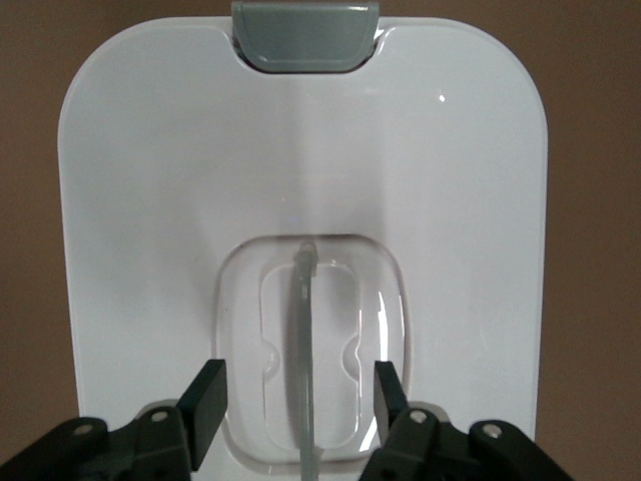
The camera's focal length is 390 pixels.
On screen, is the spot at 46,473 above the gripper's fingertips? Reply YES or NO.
NO
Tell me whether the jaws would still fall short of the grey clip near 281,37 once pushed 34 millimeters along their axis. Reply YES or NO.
NO
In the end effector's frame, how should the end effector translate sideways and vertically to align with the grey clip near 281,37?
left: 8 millimeters and up: 153 millimeters
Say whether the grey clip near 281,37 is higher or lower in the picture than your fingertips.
higher
